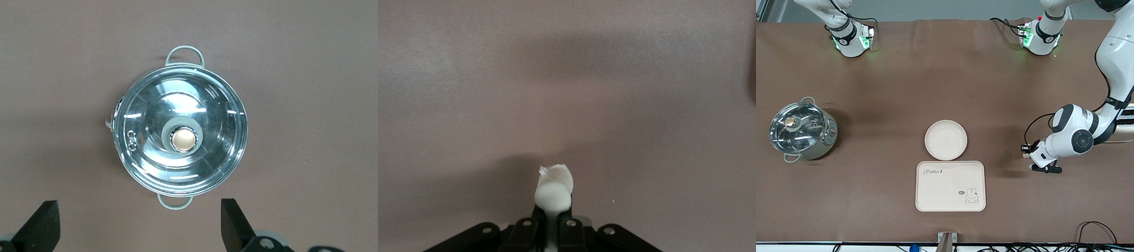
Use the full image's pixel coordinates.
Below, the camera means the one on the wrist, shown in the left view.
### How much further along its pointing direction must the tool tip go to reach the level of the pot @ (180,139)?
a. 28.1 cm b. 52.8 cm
a.

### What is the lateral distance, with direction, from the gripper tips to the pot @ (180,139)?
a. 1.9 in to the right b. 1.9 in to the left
a.

